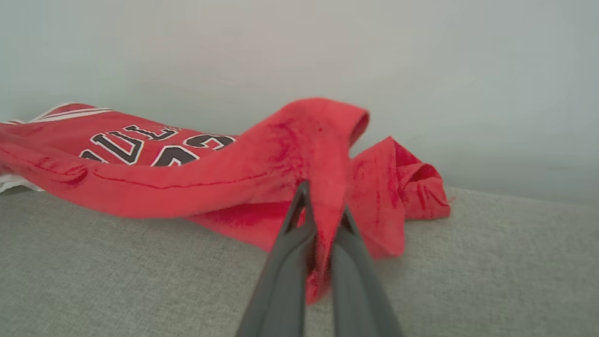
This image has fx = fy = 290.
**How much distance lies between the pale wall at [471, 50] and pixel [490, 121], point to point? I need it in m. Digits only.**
0.093

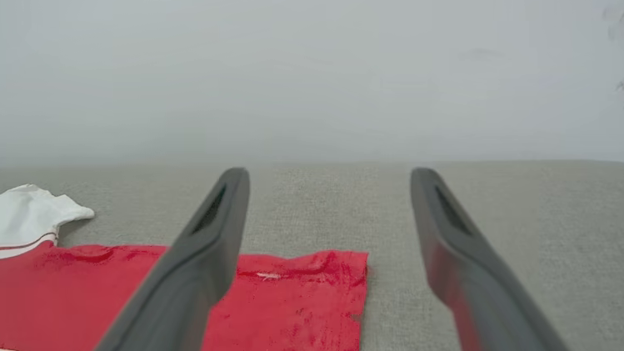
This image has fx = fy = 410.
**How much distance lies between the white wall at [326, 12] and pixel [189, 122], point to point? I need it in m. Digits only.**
0.281

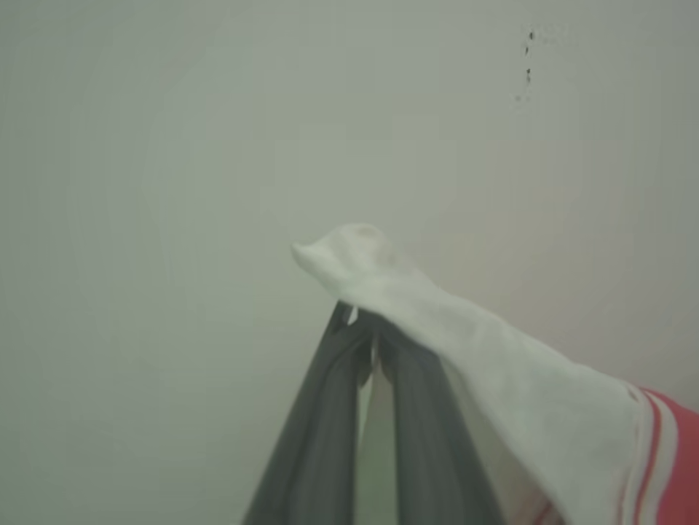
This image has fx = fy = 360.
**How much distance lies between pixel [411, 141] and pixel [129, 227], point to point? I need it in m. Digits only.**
0.224

